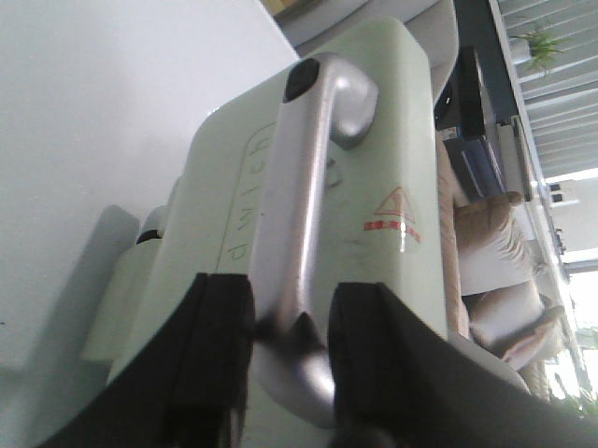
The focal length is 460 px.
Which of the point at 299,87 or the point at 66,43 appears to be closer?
the point at 299,87

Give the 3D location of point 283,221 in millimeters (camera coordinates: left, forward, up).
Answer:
(5, 137, -6)

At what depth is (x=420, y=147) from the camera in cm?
19.6

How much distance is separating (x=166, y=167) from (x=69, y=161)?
0.299ft

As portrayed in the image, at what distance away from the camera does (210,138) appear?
28.5 cm

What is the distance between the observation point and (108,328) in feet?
0.968

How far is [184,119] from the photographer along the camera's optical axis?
437 millimetres

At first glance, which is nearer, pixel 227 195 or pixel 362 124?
pixel 362 124

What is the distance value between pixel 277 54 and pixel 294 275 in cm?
54.9

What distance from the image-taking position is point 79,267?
0.315 meters

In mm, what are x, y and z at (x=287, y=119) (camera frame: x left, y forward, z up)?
(4, 163, 30)

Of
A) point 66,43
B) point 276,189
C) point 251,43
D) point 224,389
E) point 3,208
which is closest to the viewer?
point 224,389

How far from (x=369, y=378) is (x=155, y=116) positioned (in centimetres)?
37.1

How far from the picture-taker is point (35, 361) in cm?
27.8

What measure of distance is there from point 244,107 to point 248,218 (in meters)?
0.088

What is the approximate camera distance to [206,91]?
475 mm

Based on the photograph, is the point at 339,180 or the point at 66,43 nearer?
the point at 339,180

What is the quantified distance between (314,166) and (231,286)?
0.190 feet

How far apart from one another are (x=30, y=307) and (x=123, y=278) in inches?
2.22

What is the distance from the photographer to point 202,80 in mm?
472

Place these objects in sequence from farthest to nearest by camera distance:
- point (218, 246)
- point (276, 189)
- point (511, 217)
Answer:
point (511, 217) > point (218, 246) > point (276, 189)

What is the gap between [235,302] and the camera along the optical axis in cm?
9.6

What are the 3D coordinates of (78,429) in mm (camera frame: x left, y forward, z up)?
(30, 63, -31)
